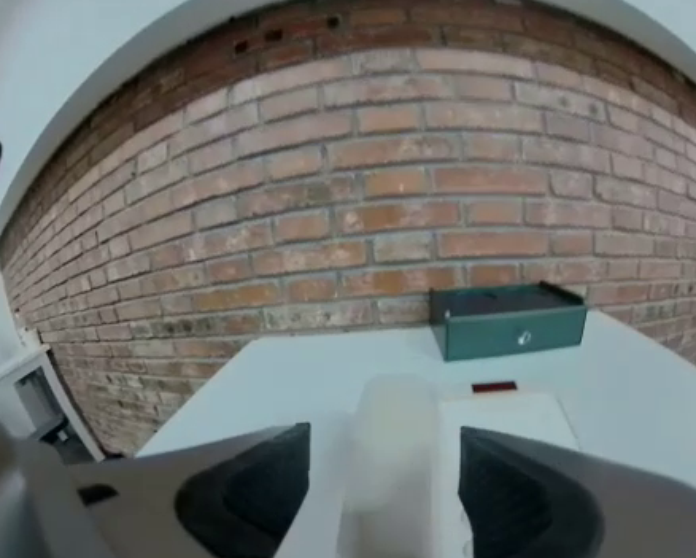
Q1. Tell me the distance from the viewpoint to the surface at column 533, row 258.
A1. around 403 mm

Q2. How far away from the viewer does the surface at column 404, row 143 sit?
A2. around 405 mm

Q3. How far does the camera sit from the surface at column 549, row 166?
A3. around 363 mm

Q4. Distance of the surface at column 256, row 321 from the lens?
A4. around 524 mm

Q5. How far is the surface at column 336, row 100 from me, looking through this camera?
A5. around 407 mm

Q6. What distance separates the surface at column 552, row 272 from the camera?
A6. around 400 mm

